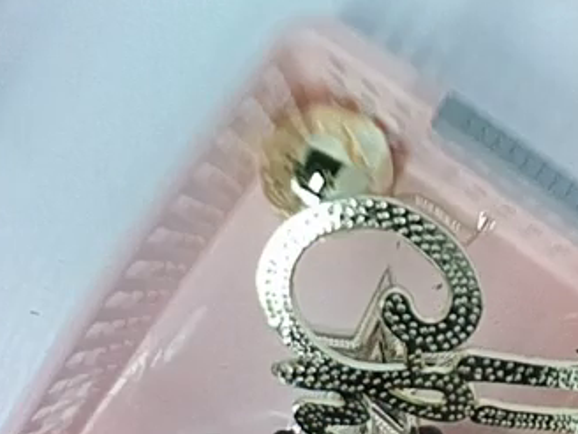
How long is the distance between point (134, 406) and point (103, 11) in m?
0.211

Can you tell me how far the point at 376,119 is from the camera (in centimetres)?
24.5

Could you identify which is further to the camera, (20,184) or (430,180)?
(20,184)

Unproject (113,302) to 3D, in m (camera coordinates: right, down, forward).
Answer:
(-0.074, 0.037, 0.248)

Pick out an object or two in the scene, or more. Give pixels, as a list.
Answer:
- gold script ornament (420, 323)

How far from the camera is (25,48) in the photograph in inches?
12.55

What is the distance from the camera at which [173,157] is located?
0.304 metres

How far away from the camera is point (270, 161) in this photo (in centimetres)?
25.3

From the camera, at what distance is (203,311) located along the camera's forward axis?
0.969ft

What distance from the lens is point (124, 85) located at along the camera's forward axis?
310 millimetres

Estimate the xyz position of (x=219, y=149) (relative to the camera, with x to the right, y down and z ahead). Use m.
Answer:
(-0.028, -0.027, 0.240)

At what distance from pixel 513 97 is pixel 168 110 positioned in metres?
0.178

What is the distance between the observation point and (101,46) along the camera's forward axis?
31.3 centimetres

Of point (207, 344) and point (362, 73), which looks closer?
point (362, 73)

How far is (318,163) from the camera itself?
24.8cm

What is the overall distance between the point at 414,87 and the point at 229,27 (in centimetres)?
13.4

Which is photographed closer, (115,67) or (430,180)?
(430,180)

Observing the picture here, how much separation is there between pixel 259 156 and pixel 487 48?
0.133m
